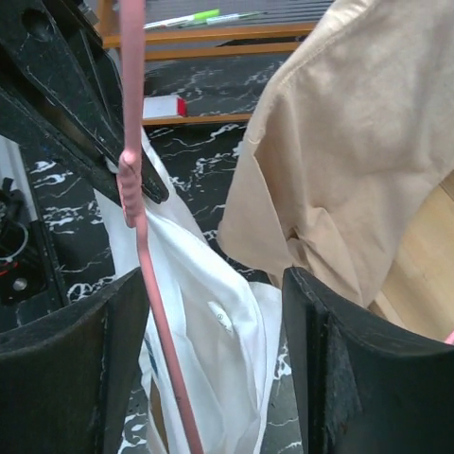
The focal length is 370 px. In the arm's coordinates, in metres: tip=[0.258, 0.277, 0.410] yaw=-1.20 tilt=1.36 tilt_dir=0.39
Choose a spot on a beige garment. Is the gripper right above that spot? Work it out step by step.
Beige garment: at (397, 85)
Going straight down, the gripper lands at: (226, 306)
Gap right in the image ≈ 0.143 m
Gap up in the image ≈ 0.201 m
Image right, in the arm's axes = (cos(yaw), sin(yaw)) = (cos(-1.20), sin(-1.20)) = (0.362, -0.932)
Image up, in the arm's axes = (-sin(yaw), cos(yaw)) = (0.932, 0.362)
Move = gap right × image right + gap up × image up = 0.143 × (0.362, -0.932) + 0.201 × (0.932, 0.362) = (0.239, -0.061) m
Target = tip + move = (0.258, 0.277) + (0.239, -0.061) = (0.497, 0.216) m
Distance to move = √(0.239² + (-0.061)²) = 0.247 m
Lined up (within 0.02 m)? 0.247 ≥ 0.02, so no
